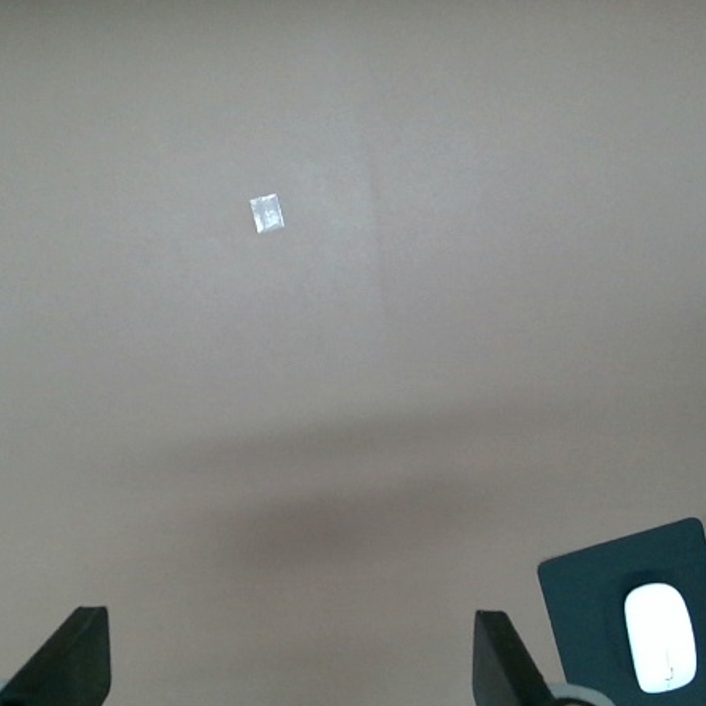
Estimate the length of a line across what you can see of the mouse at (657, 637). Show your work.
Real size ≈ 5.8 cm
Endpoints: (630, 642), (692, 631)
Size in the image = √((692 - 630)² + (642 - 631)²) = 63 px
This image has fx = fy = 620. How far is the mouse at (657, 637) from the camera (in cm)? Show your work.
Depth = focal length × real size / size in the image = 620 × 5.8 / 63 = 57.1 cm
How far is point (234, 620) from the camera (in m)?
0.597
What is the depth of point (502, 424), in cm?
56.9
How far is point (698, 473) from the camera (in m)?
0.576
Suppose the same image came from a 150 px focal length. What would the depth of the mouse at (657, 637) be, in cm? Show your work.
Depth = focal length × real size / size in the image = 150 × 5.8 / 63 = 13.8 cm
